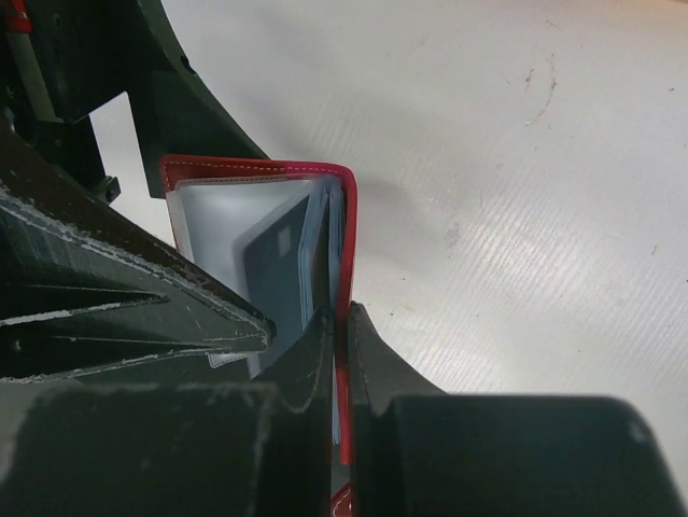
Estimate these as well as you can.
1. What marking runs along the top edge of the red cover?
A line of stitching runs along its edge.
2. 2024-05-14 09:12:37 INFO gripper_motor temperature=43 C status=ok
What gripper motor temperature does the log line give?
The log line gives a gripper motor temperature of 43 C.
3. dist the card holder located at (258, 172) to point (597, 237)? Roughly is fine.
23cm
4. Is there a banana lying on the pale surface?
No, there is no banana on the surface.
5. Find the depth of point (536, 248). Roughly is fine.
30cm
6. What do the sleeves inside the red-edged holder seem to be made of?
Clear plastic
